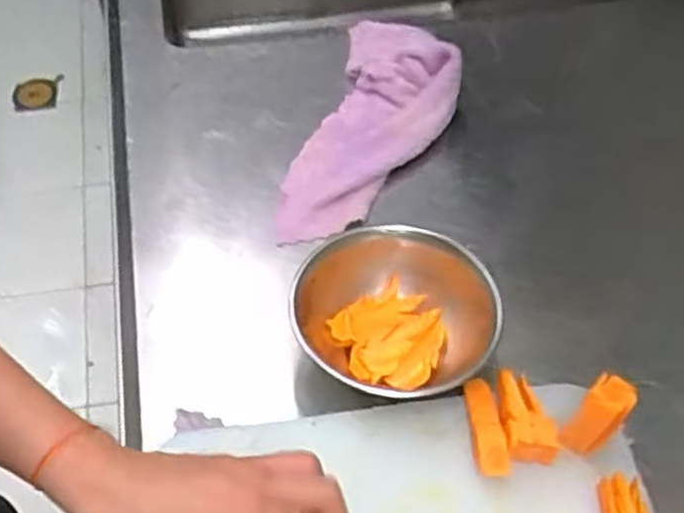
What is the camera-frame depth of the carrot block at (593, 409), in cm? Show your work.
Opposite edges: (624, 378), (574, 453)
Real size across the line of sight ≈ 6.1 cm
Size in pixels = √((624 - 574)² + (453 - 378)²) = 90 px
Focal length ≈ 780 px
Depth = focal length · real size / size in pixels = 780 · 6.1 / 90 = 52.9 cm
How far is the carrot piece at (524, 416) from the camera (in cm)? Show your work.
Opposite edges: (511, 370), (536, 463)
Real size across the line of sight ≈ 6.7 cm
Size in pixels = √((536 - 511)² + (463 - 370)²) = 96 px
Depth = focal length · real size / size in pixels = 780 · 6.7 / 96 = 54.4 cm
